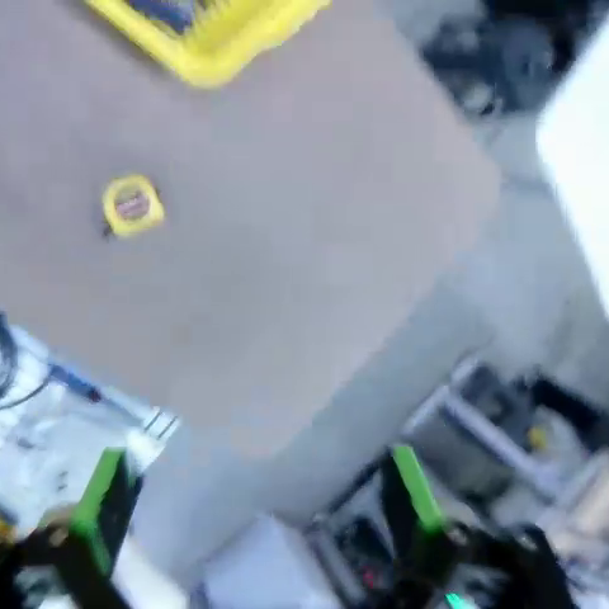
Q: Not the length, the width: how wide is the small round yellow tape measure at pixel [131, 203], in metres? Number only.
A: 0.061
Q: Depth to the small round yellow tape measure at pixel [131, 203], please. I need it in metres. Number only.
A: 0.479
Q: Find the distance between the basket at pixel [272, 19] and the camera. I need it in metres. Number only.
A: 0.291
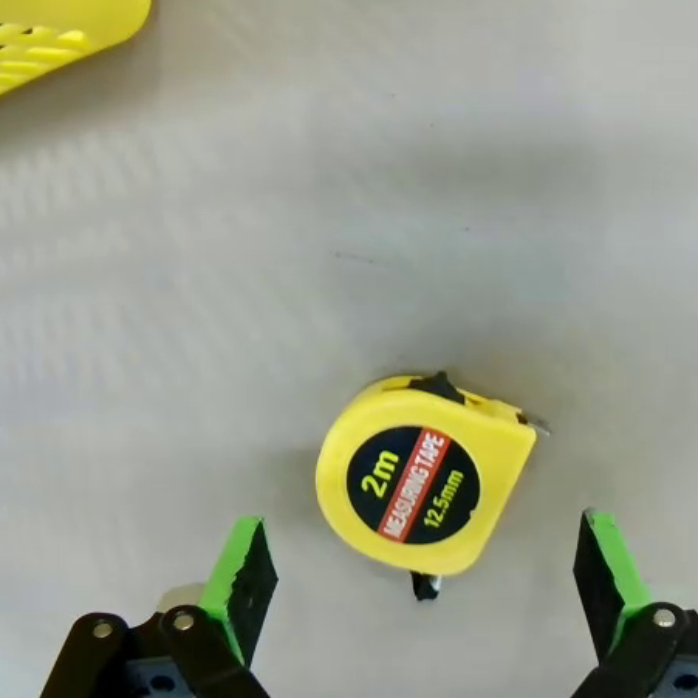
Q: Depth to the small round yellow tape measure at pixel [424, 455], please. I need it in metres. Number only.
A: 0.158
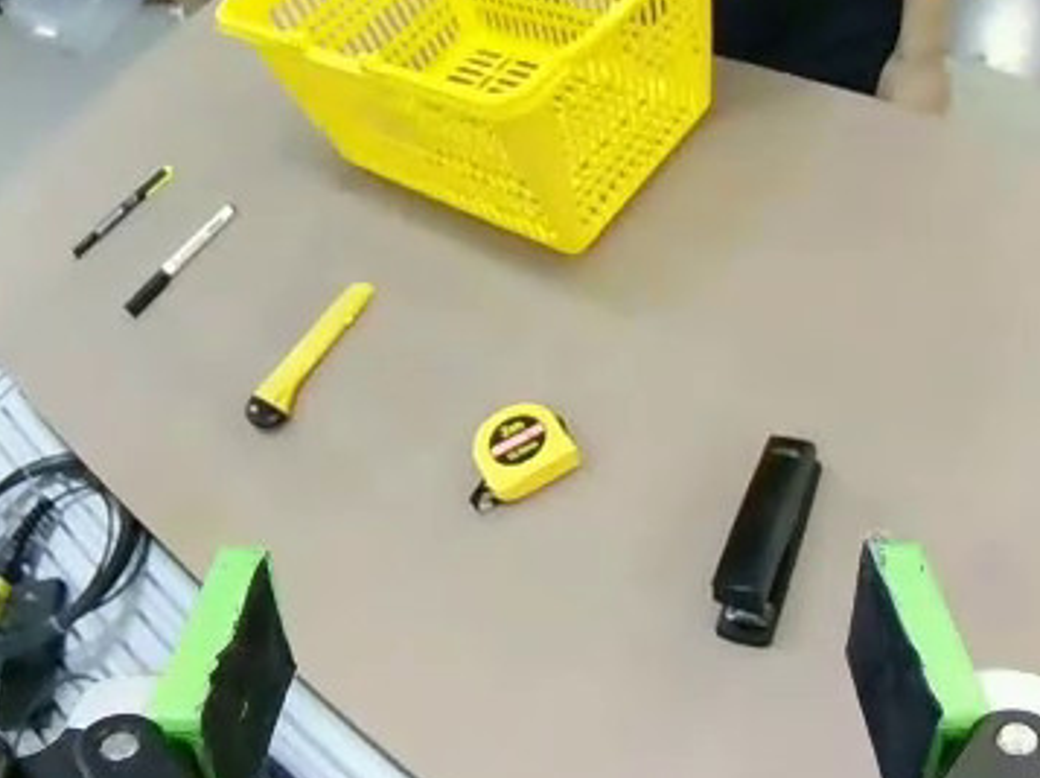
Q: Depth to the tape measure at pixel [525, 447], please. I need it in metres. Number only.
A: 0.668
